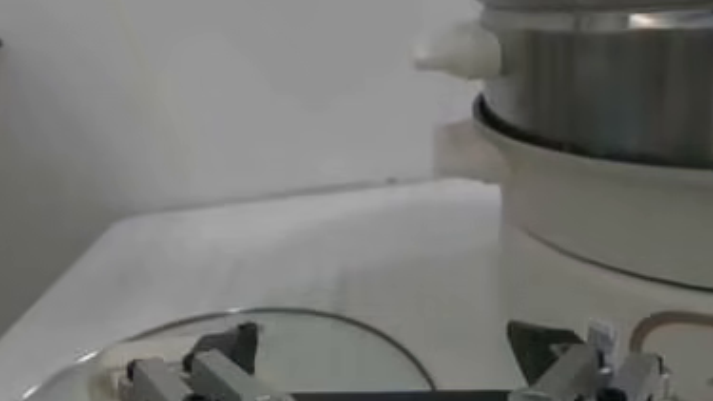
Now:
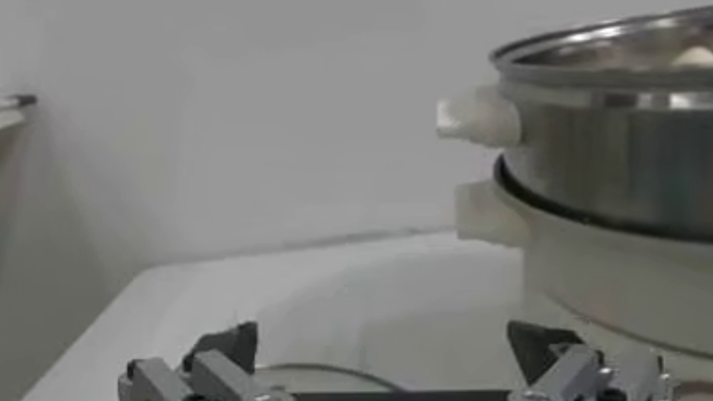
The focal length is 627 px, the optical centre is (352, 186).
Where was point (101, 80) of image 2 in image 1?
[70, 23]
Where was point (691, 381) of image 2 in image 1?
[666, 311]
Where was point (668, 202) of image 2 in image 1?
[650, 127]
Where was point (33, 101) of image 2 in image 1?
out of view
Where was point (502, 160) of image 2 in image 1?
[483, 99]
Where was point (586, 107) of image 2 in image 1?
[568, 31]
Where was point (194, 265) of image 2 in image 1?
[170, 214]
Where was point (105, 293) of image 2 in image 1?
[79, 244]
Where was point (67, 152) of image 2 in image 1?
[36, 99]
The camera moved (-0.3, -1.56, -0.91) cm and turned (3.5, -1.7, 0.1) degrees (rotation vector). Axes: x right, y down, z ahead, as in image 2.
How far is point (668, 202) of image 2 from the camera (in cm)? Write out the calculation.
In image 1: (650, 127)
Lens distortion: small
With the camera's turn undone = (650, 127) rotated by (-3.5, 1.7, -0.1) degrees = (672, 164)
Shift in y = 164 - 202 = -38 px
Pixels from centre = 164 - 186 = -22 px
Depth = (focal length · move down - pixels from centre · move ahead) / shift = (627 · (-1.56) - (-22) · (-0.91)) / (-38) = (-978.12 - 20.02) / (-38) = -998.14 / (-38) = 26.3 cm
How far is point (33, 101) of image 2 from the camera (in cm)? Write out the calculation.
In image 1: out of view, so can't triangulate
Estimated depth ≈ 70.8 cm
